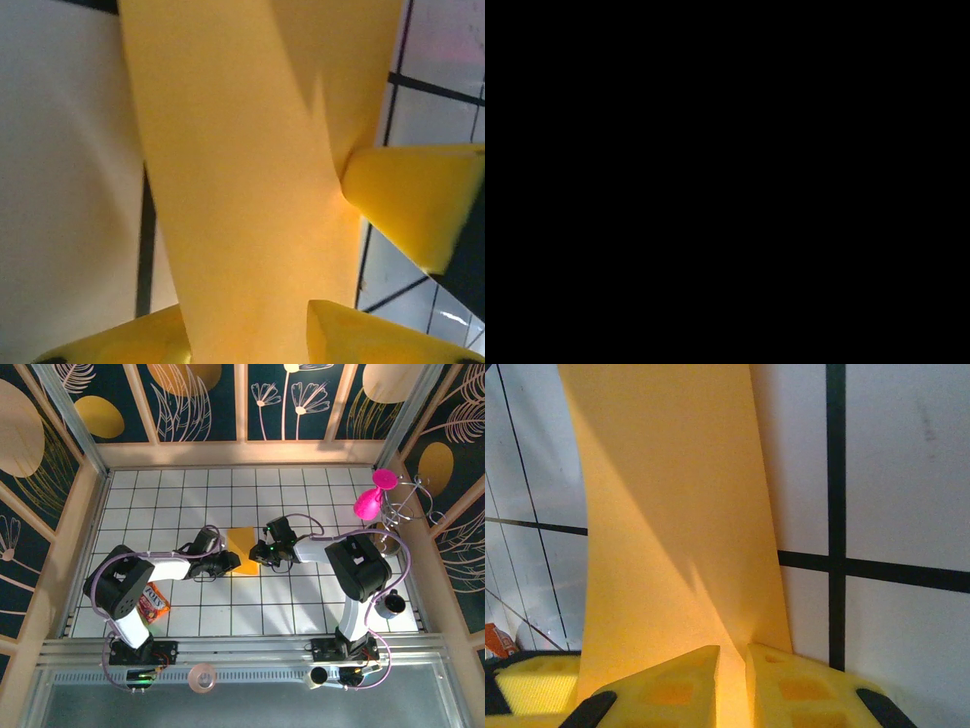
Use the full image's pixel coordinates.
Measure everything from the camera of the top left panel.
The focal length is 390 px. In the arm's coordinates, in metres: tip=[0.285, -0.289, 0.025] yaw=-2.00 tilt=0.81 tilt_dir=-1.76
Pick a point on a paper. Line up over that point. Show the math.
Paper: at (246, 136)
Where the gripper would land: (231, 300)
Gap right in the image ~ 0.009 m
Gap up in the image ~ 0.042 m
Image right, in the arm's axes = (cos(yaw), sin(yaw)) = (cos(-2.00), sin(-2.00)) = (-0.416, -0.909)
Image up, in the arm's axes = (-sin(yaw), cos(yaw)) = (0.909, -0.416)
Move = gap right * image right + gap up * image up = 0.009 * (-0.416, -0.909) + 0.042 * (0.909, -0.416) = (0.034, -0.026) m
New position = tip + move = (0.285, -0.289) + (0.034, -0.026) = (0.319, -0.315) m
Length of the move = sqrt(0.034**2 + (-0.026)**2) = 0.043 m
Already lined up (within 0.02 m)? 0.043 >= 0.02, so no
